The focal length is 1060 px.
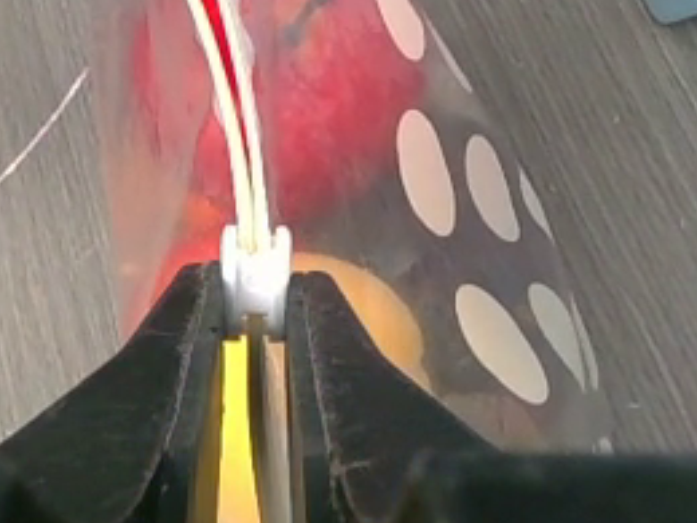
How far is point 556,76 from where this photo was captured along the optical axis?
0.395 metres

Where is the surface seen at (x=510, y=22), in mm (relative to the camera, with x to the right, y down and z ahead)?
(62, -92, 403)

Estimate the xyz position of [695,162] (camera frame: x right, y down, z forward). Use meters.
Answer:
(0.122, -0.036, 0.380)

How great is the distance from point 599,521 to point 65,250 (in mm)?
382

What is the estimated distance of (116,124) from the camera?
1.285ft

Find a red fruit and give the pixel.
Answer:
(285, 113)

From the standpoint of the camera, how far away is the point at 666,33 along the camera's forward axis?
0.395 metres

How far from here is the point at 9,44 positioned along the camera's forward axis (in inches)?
16.81

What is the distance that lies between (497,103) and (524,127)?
0.54 inches

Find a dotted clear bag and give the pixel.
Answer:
(459, 288)

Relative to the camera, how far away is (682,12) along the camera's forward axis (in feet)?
1.258

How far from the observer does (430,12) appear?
1.340ft

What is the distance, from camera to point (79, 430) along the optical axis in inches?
3.45

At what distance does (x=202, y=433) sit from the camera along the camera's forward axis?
9.4 cm

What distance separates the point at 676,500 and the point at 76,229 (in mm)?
383
